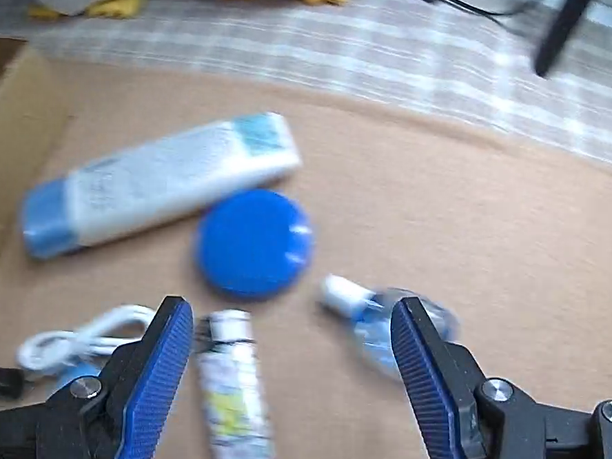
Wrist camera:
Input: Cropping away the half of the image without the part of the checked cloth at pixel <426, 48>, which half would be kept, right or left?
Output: Right.
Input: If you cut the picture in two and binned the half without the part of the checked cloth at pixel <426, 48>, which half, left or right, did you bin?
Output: Left.
